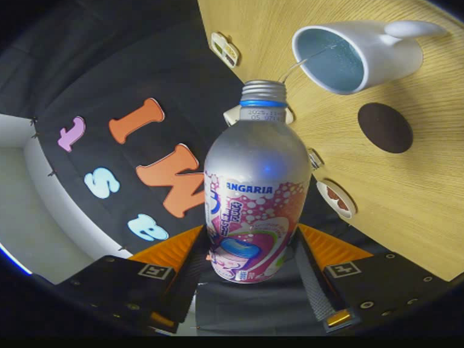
the bottle at pixel [255, 165] - width ... 6 cm
camera range to the bottle at pixel [255, 165] ... 9 cm
